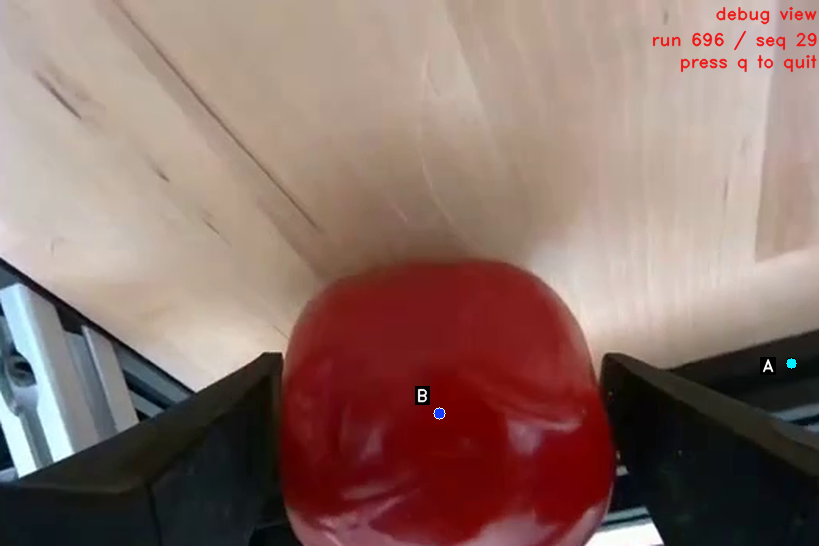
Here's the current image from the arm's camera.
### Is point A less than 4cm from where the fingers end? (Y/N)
N

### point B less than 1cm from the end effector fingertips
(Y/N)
N

